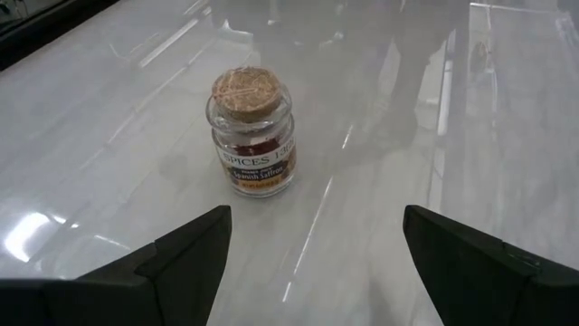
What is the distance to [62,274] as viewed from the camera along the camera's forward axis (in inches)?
5.55

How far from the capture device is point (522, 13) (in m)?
0.300

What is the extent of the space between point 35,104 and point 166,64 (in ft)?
0.341

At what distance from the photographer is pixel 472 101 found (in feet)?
0.705

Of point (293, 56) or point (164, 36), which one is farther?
point (164, 36)

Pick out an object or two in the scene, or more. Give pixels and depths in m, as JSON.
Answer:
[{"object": "round cork-topped jar", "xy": [251, 136], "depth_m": 0.125}]

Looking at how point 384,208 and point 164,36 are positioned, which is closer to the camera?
point 384,208

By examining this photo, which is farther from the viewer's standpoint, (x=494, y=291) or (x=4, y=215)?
(x=4, y=215)

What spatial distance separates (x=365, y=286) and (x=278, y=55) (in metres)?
0.205

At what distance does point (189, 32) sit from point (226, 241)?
0.265 meters

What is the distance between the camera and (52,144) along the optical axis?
19.8cm

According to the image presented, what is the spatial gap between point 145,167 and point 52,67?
0.555 ft

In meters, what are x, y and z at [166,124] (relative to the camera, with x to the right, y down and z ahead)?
(-0.089, -0.029, 0.208)

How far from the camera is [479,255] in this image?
6.9 centimetres

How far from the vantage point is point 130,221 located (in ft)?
0.521

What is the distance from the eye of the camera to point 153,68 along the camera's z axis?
0.833ft

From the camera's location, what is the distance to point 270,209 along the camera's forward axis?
0.160m

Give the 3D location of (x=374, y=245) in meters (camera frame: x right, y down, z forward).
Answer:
(0.041, 0.039, 0.144)
